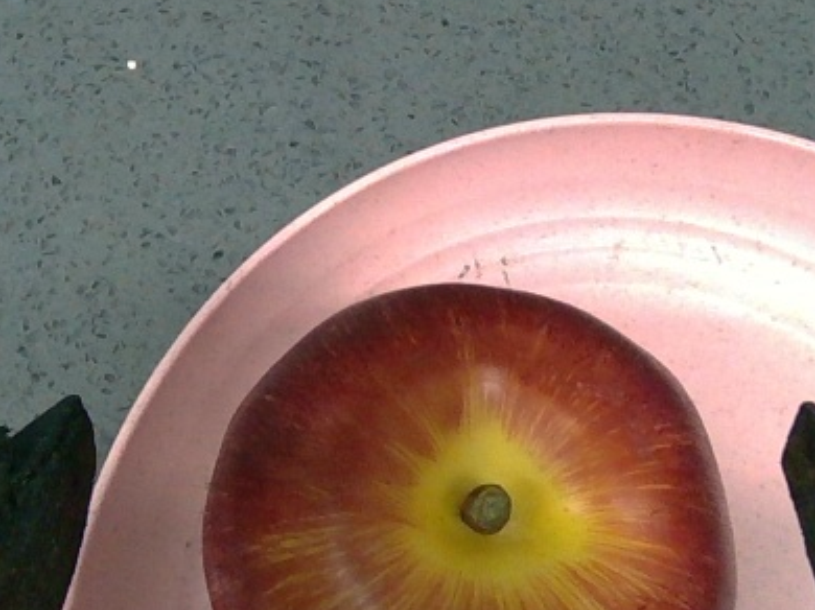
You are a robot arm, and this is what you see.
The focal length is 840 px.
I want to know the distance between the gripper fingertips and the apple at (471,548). ~1.5 cm
